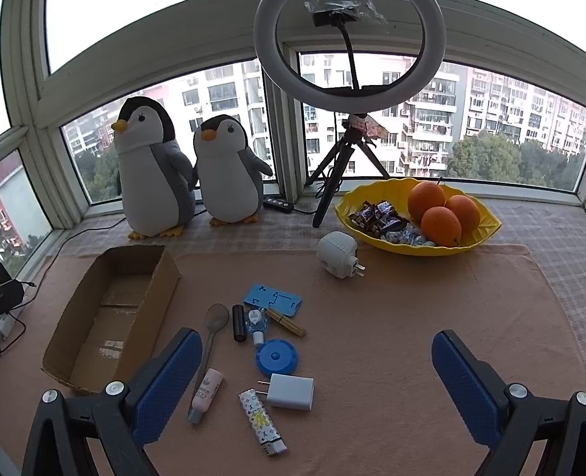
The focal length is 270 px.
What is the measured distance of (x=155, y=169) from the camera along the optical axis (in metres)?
0.481

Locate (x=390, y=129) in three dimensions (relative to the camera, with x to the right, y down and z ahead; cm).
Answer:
(20.7, -24.0, 54.1)

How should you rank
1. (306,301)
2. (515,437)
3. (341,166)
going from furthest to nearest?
(341,166)
(306,301)
(515,437)

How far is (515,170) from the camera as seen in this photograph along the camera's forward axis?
0.539m

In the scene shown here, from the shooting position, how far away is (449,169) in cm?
57.8

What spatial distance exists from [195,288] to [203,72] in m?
0.425

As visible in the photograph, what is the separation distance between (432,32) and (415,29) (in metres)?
0.106

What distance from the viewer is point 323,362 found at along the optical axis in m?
0.301

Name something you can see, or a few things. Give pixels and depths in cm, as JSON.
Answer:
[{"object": "white charger", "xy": [291, 391], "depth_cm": 25.5}, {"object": "yellow bowl", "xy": [483, 232], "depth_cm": 40.7}, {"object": "spoon", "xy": [217, 316], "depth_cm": 36.2}, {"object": "patterned lighter", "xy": [262, 422], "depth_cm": 24.1}, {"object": "desk", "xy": [382, 387], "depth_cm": 26.4}]

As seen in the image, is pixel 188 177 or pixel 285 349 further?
pixel 188 177

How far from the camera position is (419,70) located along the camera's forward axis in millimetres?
304

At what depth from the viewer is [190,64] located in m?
0.426

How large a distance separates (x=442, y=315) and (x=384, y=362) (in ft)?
0.364

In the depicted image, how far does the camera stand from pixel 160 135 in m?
0.471

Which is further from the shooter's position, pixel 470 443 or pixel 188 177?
pixel 188 177

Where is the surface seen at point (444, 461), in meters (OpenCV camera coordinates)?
(0.152, 0.231, 0.178)

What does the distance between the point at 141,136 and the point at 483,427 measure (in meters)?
0.586

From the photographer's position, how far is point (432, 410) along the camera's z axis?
228 millimetres
